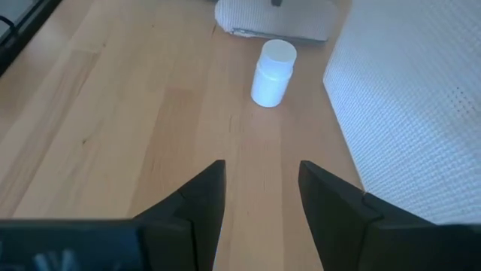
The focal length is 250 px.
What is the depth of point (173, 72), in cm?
30.7
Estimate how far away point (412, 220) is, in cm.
6.0
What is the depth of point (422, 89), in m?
0.174
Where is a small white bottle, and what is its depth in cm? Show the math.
Position in the image: (274, 70)
Opposite edges: (261, 105), (284, 40)
Size in the image = √((284 − 261)² + (105 − 40)²) = 69 px
Physical size ≈ 7.5 cm
Depth = focal length × physical size / size in the image = 250 × 7.5 / 69 = 27.2 cm
